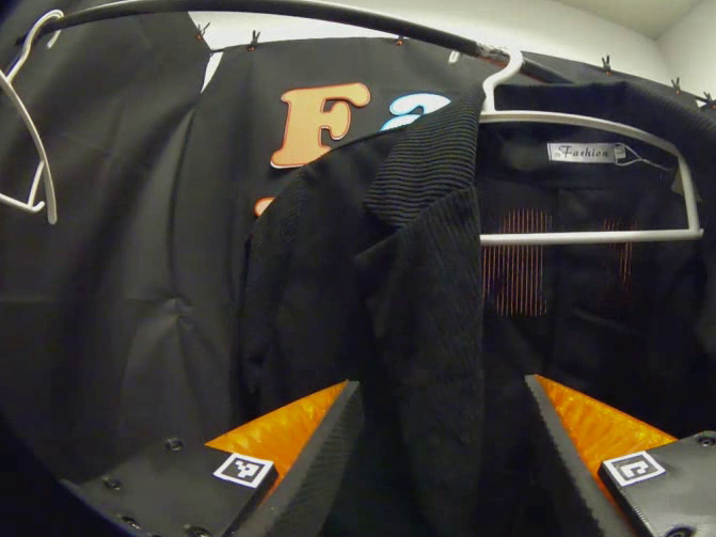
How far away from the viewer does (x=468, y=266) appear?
169 millimetres

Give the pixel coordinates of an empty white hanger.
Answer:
(12, 138)

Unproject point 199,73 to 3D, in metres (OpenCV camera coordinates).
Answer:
(-0.633, -0.739, 0.945)

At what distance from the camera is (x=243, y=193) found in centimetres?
100.2

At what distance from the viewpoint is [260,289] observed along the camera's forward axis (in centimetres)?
28.0

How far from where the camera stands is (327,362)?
23.7 cm

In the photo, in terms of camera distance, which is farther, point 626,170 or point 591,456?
point 626,170

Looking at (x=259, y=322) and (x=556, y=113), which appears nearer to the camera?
(x=556, y=113)

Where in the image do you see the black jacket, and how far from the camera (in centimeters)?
(422, 299), 18.1 centimeters

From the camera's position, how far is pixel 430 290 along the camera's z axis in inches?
6.97

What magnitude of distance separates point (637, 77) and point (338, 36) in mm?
1180

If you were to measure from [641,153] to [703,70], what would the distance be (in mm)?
2361

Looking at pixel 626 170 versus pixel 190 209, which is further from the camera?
pixel 190 209

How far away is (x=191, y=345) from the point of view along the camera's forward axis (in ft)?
3.092

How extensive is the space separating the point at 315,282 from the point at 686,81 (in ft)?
8.534

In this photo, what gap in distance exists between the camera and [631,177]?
0.161 m

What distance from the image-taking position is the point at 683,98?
0.703 m

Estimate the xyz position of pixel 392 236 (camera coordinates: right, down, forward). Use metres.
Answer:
(0.021, -0.022, 0.206)

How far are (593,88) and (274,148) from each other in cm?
96.4
